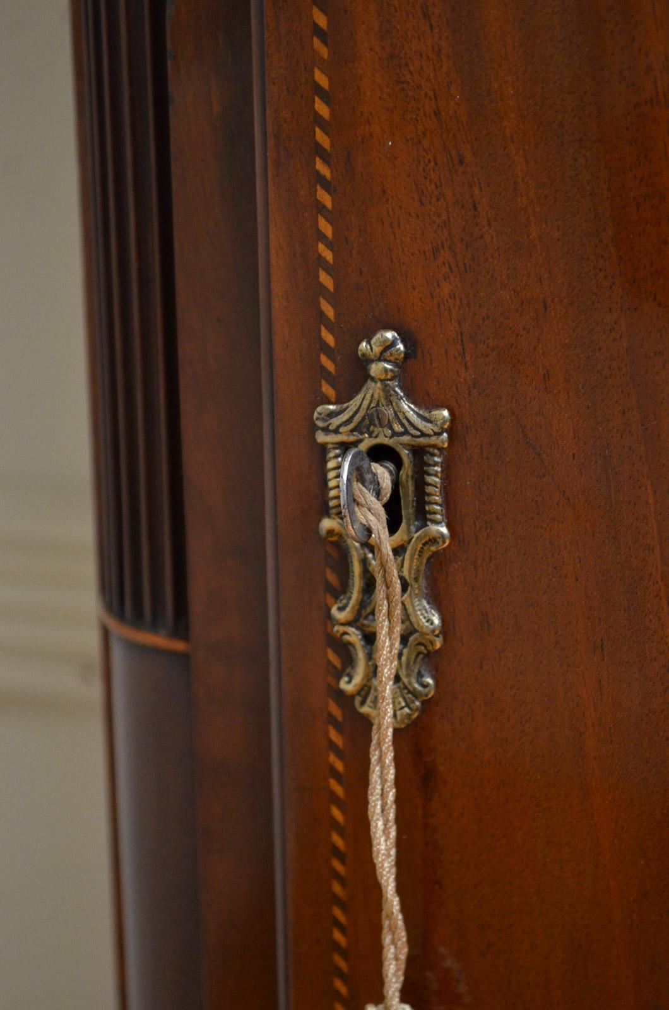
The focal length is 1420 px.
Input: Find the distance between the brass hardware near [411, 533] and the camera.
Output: 13 inches
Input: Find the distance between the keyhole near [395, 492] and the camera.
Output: 13 inches
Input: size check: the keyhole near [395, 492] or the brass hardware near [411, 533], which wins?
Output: the brass hardware
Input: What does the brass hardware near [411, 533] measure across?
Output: 1 inch
